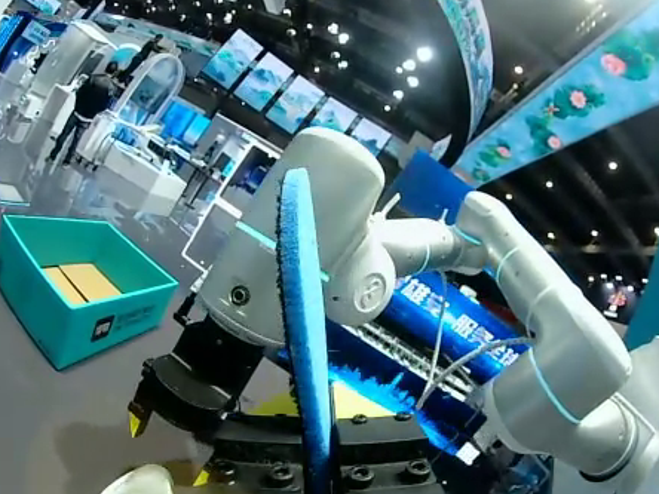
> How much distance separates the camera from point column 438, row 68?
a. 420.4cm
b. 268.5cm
a
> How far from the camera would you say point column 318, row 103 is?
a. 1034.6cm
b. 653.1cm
b
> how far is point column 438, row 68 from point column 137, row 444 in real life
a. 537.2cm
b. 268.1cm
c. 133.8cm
a
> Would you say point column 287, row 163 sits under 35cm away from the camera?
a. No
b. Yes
b
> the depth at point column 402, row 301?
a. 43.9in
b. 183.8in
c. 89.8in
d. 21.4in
c
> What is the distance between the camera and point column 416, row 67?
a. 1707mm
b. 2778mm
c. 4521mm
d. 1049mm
c
